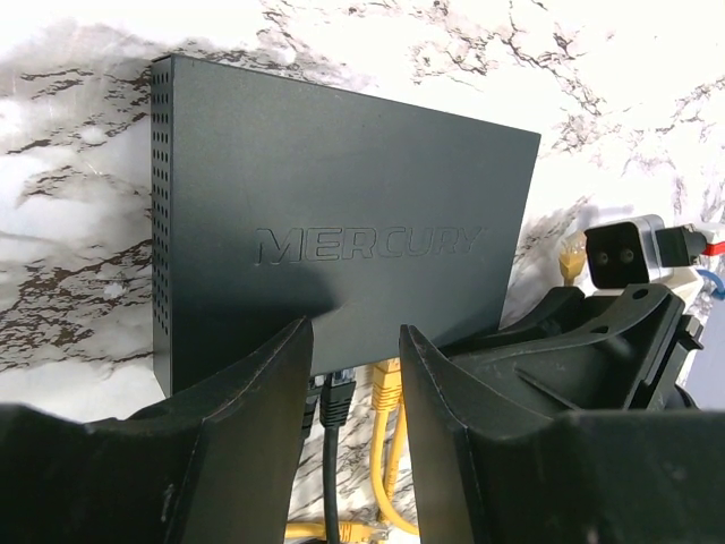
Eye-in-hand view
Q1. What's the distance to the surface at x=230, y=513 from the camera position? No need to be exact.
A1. Around 7 cm

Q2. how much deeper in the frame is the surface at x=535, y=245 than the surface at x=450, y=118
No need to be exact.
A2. Around 11 cm

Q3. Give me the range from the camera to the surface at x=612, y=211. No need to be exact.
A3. Around 32 cm

